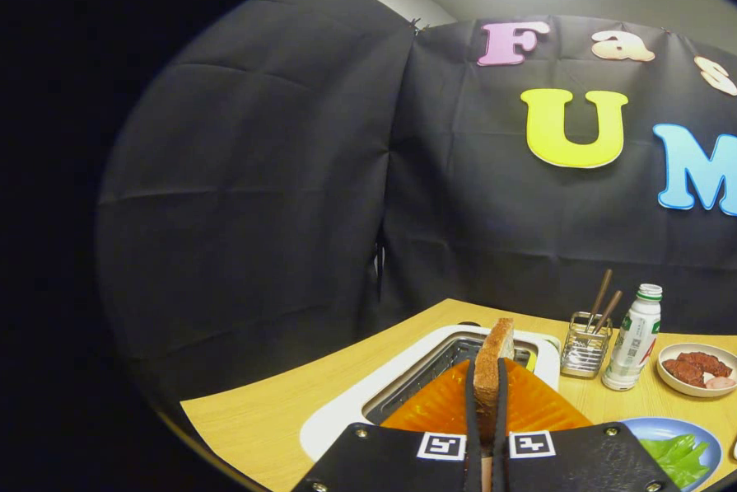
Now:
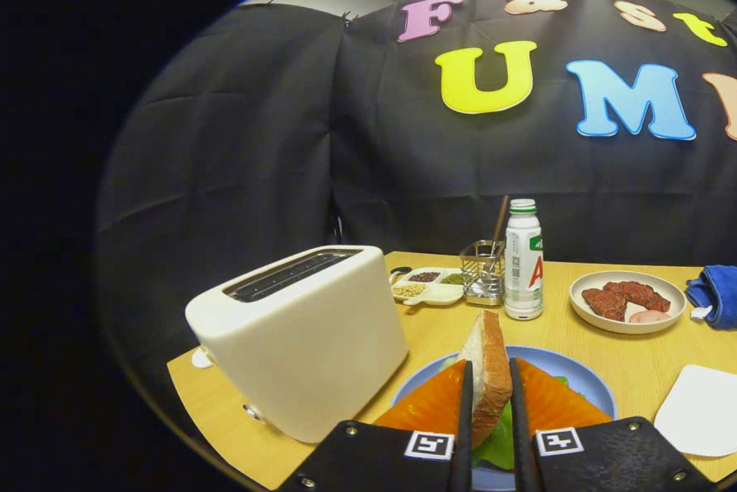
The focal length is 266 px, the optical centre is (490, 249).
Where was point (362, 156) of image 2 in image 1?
[427, 189]
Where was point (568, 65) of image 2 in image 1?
[655, 127]
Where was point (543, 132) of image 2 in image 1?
[626, 196]
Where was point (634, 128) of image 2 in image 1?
[708, 203]
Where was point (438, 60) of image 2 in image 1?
[524, 97]
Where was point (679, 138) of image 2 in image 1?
out of view
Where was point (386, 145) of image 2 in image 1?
[458, 182]
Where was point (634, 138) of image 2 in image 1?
[706, 213]
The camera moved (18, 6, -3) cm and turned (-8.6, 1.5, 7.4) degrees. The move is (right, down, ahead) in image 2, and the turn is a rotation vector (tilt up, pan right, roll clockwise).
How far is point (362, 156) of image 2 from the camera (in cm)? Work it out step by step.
In image 1: (427, 189)
Lens distortion: too large to triangulate
Depth by eye ≈ 74.7 cm
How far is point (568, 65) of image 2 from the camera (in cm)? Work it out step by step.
In image 1: (655, 127)
Lens distortion: too large to triangulate
Depth by eye ≈ 54.0 cm
